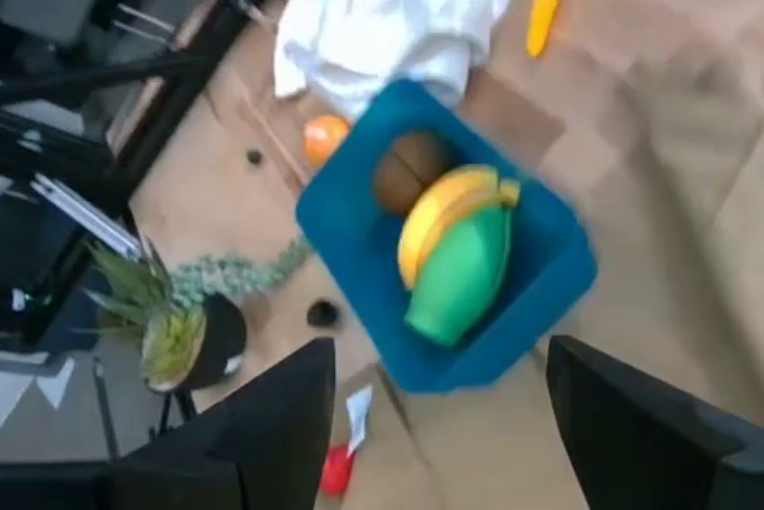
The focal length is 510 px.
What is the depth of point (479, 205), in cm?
30.3
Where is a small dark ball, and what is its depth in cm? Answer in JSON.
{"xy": [321, 315], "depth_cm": 39.7}
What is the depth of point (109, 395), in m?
2.170
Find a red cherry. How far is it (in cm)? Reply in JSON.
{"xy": [336, 474], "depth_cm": 34.4}
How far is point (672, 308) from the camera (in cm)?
26.5
